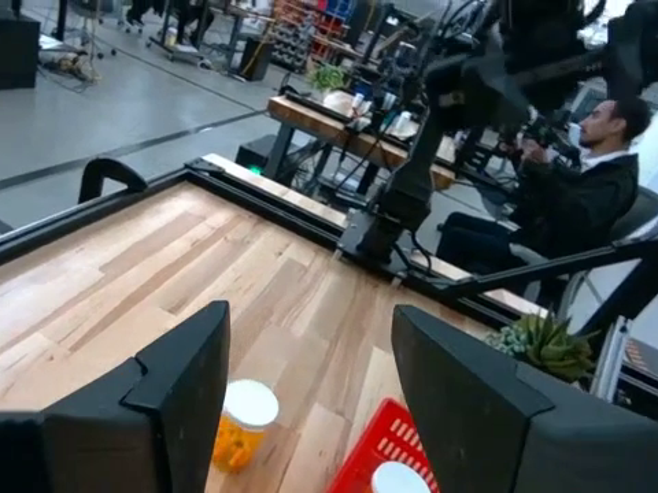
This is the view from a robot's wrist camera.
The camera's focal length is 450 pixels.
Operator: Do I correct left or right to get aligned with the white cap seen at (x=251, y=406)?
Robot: Left.
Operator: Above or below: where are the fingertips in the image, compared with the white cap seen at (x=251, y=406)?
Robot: Above.
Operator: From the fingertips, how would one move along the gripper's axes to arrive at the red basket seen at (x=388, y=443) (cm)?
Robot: 8.1 centimeters to the right / 21.8 centimeters down / 19.1 centimeters forward.
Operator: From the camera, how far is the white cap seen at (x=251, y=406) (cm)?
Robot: 34.5 centimeters.
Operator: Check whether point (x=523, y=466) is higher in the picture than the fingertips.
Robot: No.
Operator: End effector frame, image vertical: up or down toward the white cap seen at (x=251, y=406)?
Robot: Down.
